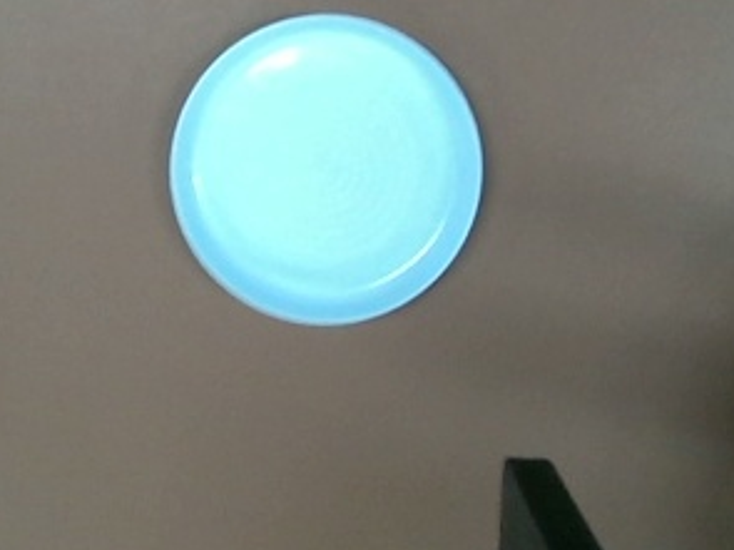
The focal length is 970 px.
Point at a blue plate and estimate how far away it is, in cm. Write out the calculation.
Position in the image: (327, 167)
Edge pixels: (167, 169), (481, 169)
Apparent size = 481 − 167 = 314 px
Actual size ≈ 18.8 cm
Distance from the camera = focal length × actual size ÷ apparent size = 970 × 18.8 ÷ 314 = 58.1 cm
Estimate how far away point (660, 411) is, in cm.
58.8
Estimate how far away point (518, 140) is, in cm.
58.3
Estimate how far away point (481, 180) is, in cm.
58.5
